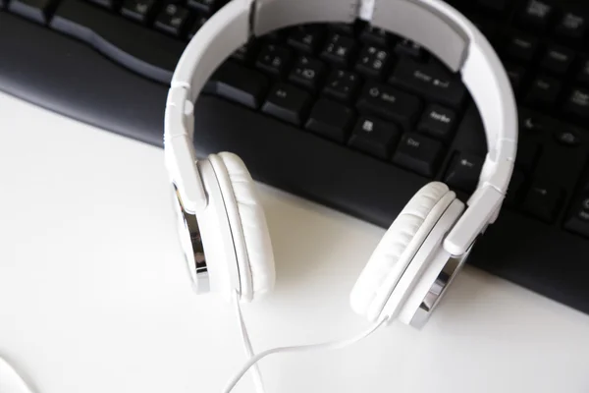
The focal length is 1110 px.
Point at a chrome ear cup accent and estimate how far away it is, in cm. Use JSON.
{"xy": [191, 245], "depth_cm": 50.8}
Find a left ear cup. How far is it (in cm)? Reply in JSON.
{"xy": [245, 225], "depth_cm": 51.0}
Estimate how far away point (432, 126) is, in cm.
57.4
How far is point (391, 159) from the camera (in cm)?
57.0
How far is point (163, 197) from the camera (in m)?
0.572
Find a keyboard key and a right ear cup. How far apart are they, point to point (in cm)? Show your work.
Keyboard key: at (429, 82), depth ≈ 59.0 cm
Right ear cup: at (399, 249), depth ≈ 51.2 cm
Gap in the image plane ≈ 8.8 cm
Depth gap = 59.0 - 51.2 = 7.8 cm
Straight-line distance = sqrt(gap in the image plane^2 + depth gap^2) = sqrt(8.8^2 + 7.8^2) = 11.8 cm
